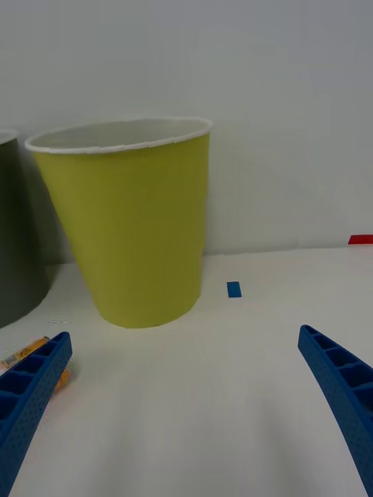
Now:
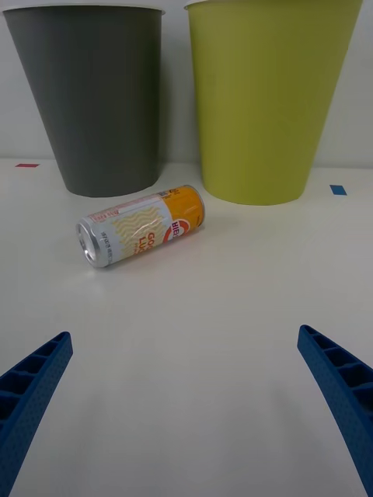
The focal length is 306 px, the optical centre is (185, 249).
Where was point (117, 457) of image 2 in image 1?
out of view
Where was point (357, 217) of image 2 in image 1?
[247, 332]
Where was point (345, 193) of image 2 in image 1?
[240, 294]
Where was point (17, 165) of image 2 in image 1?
out of view
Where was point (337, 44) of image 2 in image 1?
[186, 180]
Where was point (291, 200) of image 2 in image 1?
[181, 315]
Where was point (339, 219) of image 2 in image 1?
[228, 339]
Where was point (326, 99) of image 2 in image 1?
[192, 222]
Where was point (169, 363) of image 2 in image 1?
out of view
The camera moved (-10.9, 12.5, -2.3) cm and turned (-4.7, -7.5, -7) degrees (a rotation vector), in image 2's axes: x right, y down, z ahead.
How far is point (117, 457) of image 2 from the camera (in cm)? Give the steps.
Same point in image 1: out of view, so can't triangulate
Depth by eye ≈ 16.6 cm
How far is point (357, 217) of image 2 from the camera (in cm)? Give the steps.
Same point in image 1: (247, 332)
Lens distortion: small
Corrected for the turn = (247, 332) rotated by (4.7, 7.5, 7) degrees = (279, 317)
Disparity in y = 317 − 217 = 100 px
Pixels from centre = 317 − 249 = 68 px
Depth = (focal length × move down − pixels from centre × move ahead) ÷ disparity = (306 × 12.5 − 68 × (-2.3)) ÷ 100 = (3825 − (-156.4)) ÷ 100 = 3981.4 ÷ 100 = 39.8 cm
